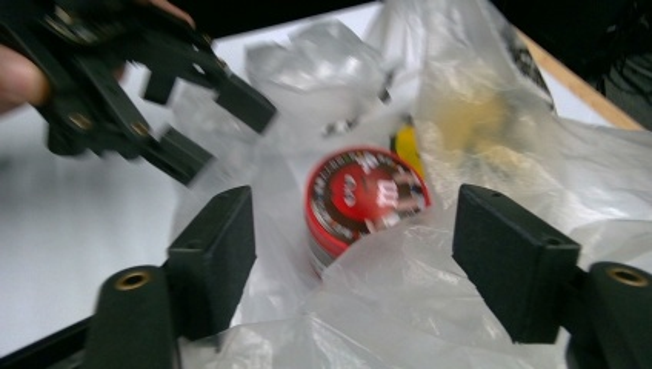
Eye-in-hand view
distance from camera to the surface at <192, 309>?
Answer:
6.7 cm
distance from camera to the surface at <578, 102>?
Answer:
32.1 cm
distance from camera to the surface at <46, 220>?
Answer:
24.1 cm
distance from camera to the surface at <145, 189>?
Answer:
25.7 cm
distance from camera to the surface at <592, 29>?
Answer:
120.2 cm
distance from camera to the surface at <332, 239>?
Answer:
16.0 cm
